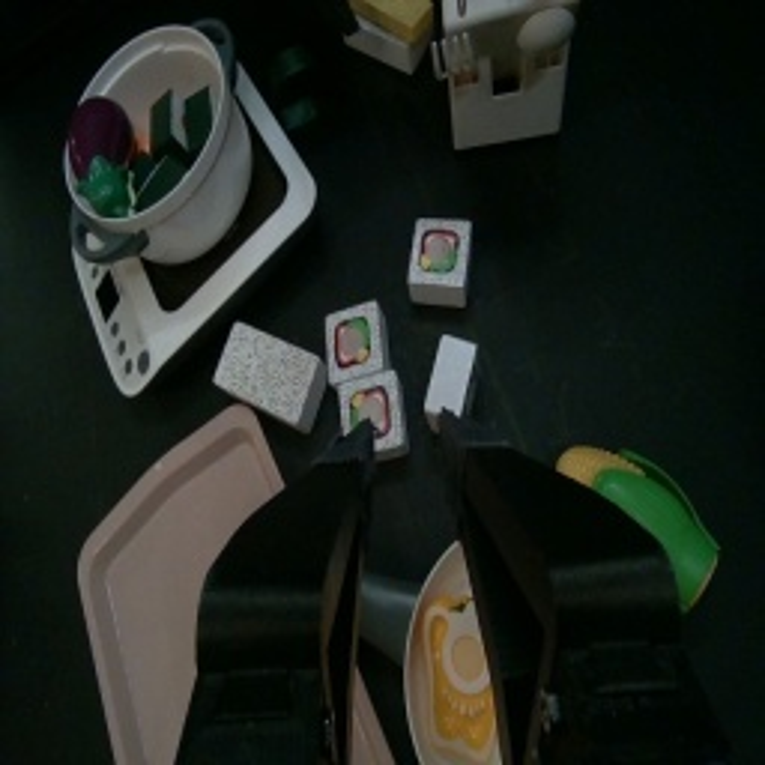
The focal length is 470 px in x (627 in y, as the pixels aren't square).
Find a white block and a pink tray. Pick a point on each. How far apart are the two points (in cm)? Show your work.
White block: pixel (282, 381), depth ≈ 30.5 cm
Pink tray: pixel (141, 575), depth ≈ 31.3 cm
Offset in the image plane ≈ 13.7 cm
Depth offset = 31.3 − 30.5 = 0.8 cm
Distance = √(offset in the image plane² + depth offset²) = √(13.7² + 0.8²) = 13.7 cm
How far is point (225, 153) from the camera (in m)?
0.300
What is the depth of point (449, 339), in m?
0.270
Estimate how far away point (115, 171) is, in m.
0.286
